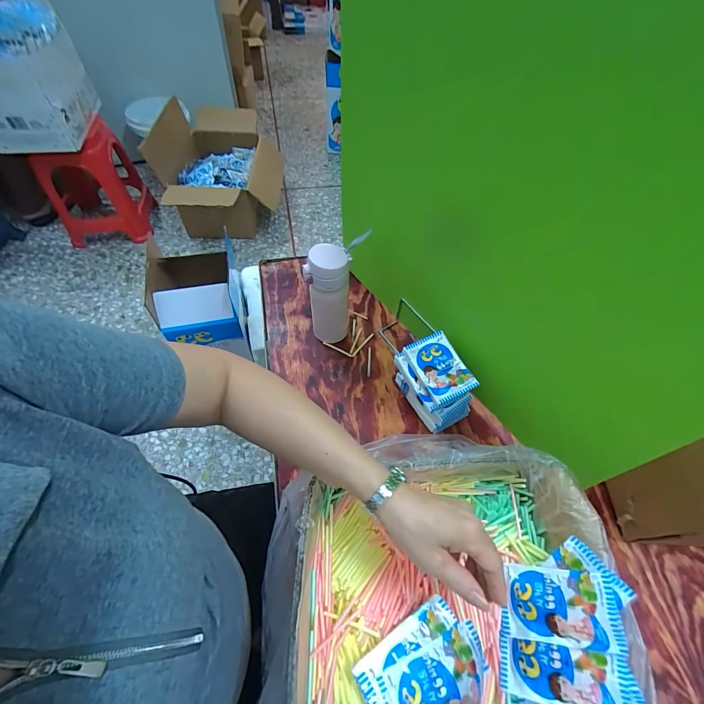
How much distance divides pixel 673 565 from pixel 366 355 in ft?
1.822

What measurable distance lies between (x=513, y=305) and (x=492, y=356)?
0.148 metres

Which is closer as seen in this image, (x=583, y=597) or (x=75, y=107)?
(x=583, y=597)

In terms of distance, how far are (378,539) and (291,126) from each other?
2.744m

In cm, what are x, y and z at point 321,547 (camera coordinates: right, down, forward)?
(-3.5, 22.4, 39.5)

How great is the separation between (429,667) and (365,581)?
0.303 feet

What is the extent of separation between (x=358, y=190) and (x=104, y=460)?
0.467 m

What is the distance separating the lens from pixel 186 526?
0.870ft

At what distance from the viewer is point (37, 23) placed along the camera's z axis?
1.276m

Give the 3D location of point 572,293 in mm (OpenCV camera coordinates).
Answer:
(441, -117, 691)

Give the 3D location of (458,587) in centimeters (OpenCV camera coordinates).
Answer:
(9.3, 20.6, 30.3)

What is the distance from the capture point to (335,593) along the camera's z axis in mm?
388

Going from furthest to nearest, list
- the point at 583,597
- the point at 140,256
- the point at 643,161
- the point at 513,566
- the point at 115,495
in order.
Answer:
the point at 140,256 → the point at 643,161 → the point at 513,566 → the point at 583,597 → the point at 115,495

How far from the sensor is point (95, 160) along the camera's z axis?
1.494 meters

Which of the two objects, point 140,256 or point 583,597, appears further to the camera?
point 140,256

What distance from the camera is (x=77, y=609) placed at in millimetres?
192

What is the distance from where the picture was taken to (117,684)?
0.194m

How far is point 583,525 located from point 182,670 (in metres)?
0.380

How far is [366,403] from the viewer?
0.608 m

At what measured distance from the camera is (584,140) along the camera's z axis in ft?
1.434

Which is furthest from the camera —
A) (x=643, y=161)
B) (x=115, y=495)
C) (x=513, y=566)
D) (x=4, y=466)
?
(x=643, y=161)

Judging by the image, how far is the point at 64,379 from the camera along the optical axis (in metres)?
0.221

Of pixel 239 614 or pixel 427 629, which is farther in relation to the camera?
pixel 239 614
